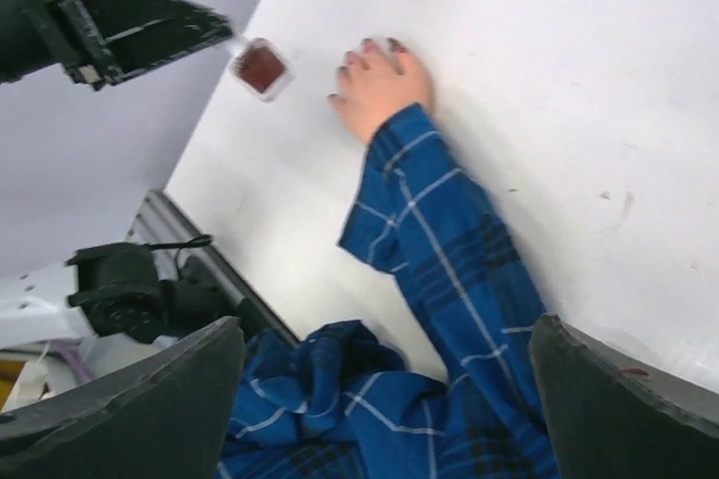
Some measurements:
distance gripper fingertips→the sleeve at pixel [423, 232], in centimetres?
I'd put it at 20.9 centimetres.
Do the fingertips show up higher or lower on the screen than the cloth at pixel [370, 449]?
The fingertips are higher in the picture.
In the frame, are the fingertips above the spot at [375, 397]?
Yes.
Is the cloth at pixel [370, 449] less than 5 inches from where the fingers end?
No.
